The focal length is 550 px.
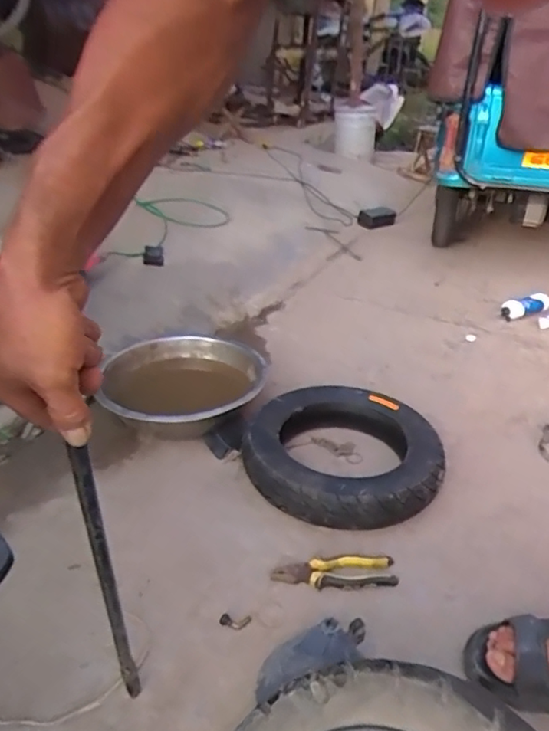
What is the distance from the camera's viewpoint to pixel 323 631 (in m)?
0.742

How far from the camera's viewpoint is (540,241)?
6.842 ft

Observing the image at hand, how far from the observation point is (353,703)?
1.642 ft

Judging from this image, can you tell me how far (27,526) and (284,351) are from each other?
92.1 cm

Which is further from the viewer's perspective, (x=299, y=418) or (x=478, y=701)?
(x=299, y=418)

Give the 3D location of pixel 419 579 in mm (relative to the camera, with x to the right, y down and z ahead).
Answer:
(228, 338, 871)

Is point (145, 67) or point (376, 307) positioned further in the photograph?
point (376, 307)

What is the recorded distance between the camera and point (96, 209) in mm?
354

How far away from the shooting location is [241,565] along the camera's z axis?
35.62 inches

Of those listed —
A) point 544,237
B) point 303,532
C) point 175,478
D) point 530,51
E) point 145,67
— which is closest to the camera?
point 145,67

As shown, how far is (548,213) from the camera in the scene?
2137 millimetres

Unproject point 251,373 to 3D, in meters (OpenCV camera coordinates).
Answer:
(-0.056, 0.020, 1.368)

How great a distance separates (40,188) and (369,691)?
48.6cm

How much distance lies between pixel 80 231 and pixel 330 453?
0.893 metres

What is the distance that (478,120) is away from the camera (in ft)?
5.743

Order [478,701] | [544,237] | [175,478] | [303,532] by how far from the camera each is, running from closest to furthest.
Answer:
1. [478,701]
2. [303,532]
3. [175,478]
4. [544,237]

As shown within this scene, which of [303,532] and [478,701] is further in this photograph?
[303,532]

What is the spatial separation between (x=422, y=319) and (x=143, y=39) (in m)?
1.657

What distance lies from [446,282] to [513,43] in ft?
2.520

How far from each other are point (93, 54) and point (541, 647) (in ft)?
2.675

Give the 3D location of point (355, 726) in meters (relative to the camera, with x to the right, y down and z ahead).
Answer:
(0.075, 0.334, 0.510)

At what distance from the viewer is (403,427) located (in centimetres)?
113.8

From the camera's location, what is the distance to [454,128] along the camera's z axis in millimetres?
1797
